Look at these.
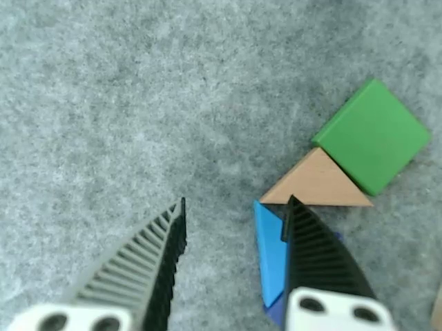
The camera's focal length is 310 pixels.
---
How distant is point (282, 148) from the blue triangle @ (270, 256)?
Around 1.9 inches, point to point.
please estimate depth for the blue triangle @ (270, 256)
Estimated at 5.3 inches.
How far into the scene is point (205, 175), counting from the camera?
I'd say 5.4 inches.
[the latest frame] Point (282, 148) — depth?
About 5.4 inches from the camera.
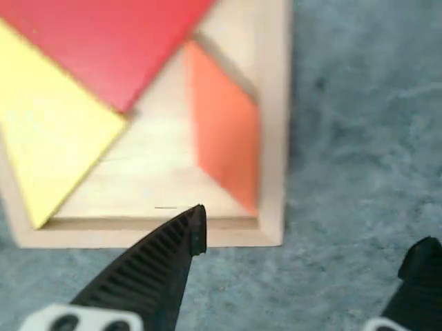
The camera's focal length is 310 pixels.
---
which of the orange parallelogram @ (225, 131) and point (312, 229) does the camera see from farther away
Point (312, 229), I'd say.
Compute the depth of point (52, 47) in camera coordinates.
About 4.6 inches from the camera.
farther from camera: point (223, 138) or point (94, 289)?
Point (223, 138) is the farther one.
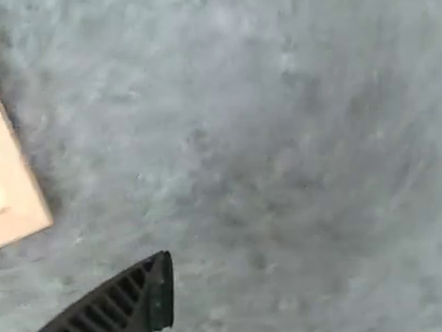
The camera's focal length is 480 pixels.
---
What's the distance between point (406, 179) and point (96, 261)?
Roughly 4.8 inches.
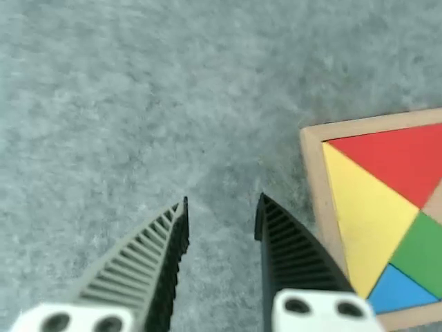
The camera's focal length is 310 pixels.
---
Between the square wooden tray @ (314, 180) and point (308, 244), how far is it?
3.5 inches or so.
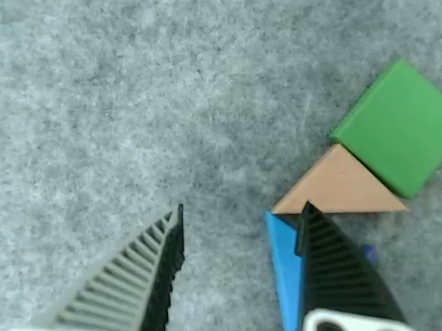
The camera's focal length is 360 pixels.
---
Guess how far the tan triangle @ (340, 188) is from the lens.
5.0 inches, roughly.
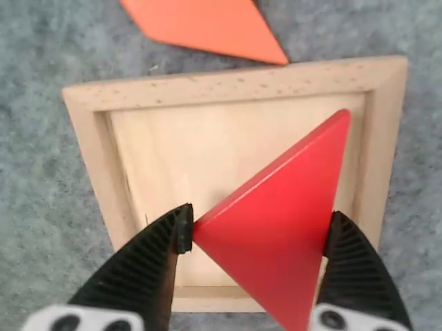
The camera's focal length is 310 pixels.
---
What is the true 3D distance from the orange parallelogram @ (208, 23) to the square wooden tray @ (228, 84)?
Around 0.8 inches.
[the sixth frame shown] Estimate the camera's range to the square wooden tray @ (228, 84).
Estimated at 4.5 inches.
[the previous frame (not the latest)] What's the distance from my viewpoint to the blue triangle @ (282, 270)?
About 5.2 inches.
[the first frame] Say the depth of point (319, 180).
Its depth is about 5.1 inches.
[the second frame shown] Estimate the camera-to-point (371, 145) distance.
Maybe 5.3 inches.
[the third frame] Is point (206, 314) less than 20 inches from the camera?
yes
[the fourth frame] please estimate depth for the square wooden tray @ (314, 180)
Looks like 7.3 inches.
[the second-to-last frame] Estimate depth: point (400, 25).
5.2 inches.
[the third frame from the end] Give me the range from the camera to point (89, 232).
Depth: 7.1 inches.
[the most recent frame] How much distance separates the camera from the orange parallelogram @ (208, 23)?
Its depth is about 4.2 inches.
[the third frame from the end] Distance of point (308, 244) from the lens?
3.9 inches or so.
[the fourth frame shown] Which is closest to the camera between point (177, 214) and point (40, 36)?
Point (177, 214), I think.
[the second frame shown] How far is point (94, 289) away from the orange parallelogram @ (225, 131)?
They're about 3.0 inches apart.
